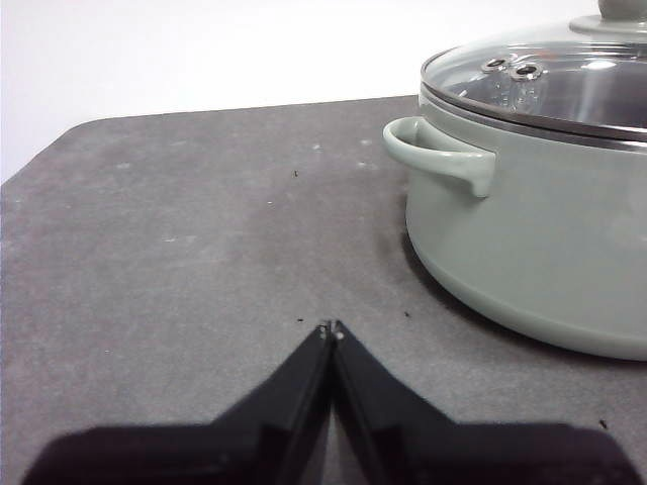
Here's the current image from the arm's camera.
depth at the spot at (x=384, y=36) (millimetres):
720
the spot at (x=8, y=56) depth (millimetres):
675
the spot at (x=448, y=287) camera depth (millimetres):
301
